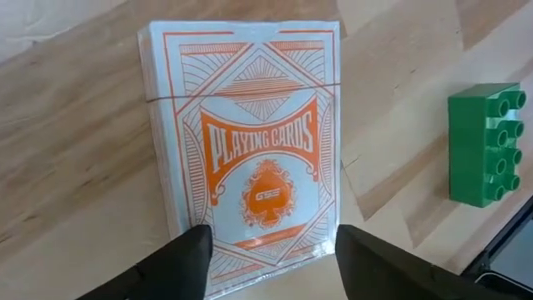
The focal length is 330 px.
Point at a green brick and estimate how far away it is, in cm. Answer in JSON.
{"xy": [486, 125], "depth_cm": 14.7}
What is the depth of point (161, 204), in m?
0.102
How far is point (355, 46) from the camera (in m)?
0.116
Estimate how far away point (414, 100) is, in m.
0.133
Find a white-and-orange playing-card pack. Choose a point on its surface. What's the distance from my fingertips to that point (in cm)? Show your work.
Where the fingertips would meet: at (277, 239), depth ≈ 11.0 cm
White-and-orange playing-card pack: at (241, 78), depth ≈ 9.0 cm
Ahead = object depth - fingertip depth = 9.0 - 11.0 = -2.0 cm
Right of the fingertips ≈ -1.2 cm
Down from the fingertips ≈ -4.8 cm
Total distance = sqrt(ahead^2 + right^2 + down^2) = sqrt((-2.0)^2 + (-1.2)^2 + (-4.8)^2) = 5.3 cm
